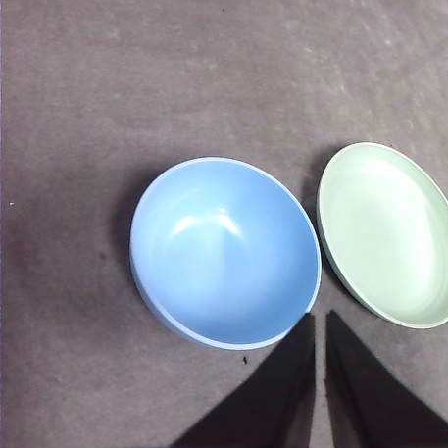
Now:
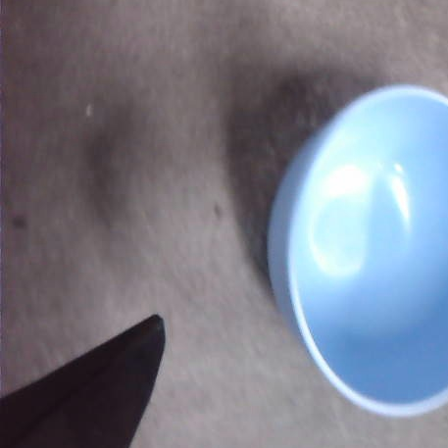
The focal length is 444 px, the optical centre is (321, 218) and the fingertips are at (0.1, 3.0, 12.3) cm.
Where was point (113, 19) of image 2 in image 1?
[26, 155]
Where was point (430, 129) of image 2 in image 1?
[244, 185]
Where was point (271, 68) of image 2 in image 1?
[135, 170]
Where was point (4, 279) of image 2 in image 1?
out of view
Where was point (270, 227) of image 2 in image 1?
[130, 258]
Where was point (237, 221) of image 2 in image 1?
[118, 261]
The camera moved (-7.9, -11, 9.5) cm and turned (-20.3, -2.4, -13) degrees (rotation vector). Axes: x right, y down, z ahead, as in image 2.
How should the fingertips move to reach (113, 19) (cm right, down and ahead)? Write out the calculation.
In image 1: (26, 155)
Lens distortion: small
Without the rotation = (26, 155) rotated by (20.3, 2.4, 13) degrees = (53, -92)
Parallax in y = -92 − 19 = -111 px
Pixels from centre = -92 − 218 = -310 px
Depth = (focal length × move down − pixels from centre × move ahead) ÷ parallax = (444 × (-11) − (-310) × 9.5) ÷ (-111) = (-4884 − (-2945)) ÷ (-111) = -1939 ÷ (-111) = 17.5 cm
Right of the camera = (x − centre x) × depth ÷ focal length = (113 − 321) × 17.5 ÷ 444 = -8.2 cm
Down from the camera = (y − centre y) × depth ÷ focal length = (19 − 218) × 17.5 ÷ 444 = -7.8 cm
From the fingertips = (right, down, depth) − fingertips = (-8.2, -7.8, 17.5) − (0.1, 3.0, 12.3) = (-8.3, -10.8, 5.2) cm
Between the fingers? no
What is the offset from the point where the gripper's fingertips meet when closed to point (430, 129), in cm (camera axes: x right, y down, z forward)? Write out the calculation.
In image 1: (244, 185)
Lens distortion: small
Without the rotation = (244, 185) rotated by (20.3, 2.4, 13) degrees = (286, 1)
Parallax in x = 286 − 430 = -144 px
Pixels from centre = 286 − 321 = -35 px
Depth = (focal length × move right − pixels from centre × move ahead) ÷ parallax = (444 × (-7.9) − (-35) × 9.5) ÷ (-144) = (-3507.6 − (-332.5)) ÷ (-144) = -3175.1 ÷ (-144) = 22.0 cm
Right of the camera = (x − centre x) × depth ÷ focal length = (430 − 321) × 22.0 ÷ 444 = 5.4 cm
Down from the camera = (y − centre y) × depth ÷ focal length = (129 − 218) × 22.0 ÷ 444 = -4.4 cm
From the fingertips = (right, down, depth) − fingertips = (5.4, -4.4, 22.0) − (0.1, 3.0, 12.3) = (5.3, -7.4, 9.7) cm
Between the fingers? no
